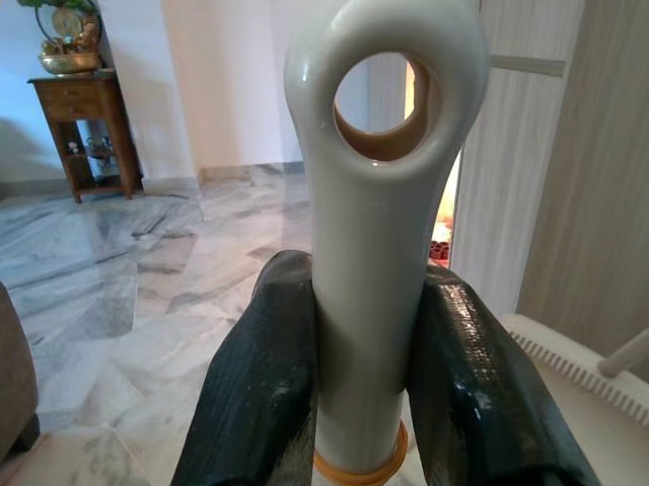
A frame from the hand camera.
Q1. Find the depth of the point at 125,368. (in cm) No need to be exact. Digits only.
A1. 117

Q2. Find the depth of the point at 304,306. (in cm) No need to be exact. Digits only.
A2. 7

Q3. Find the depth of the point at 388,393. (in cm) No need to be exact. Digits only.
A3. 8

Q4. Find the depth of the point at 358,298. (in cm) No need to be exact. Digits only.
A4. 7

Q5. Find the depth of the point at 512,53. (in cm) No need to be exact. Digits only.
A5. 85

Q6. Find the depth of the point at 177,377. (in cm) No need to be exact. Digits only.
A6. 114

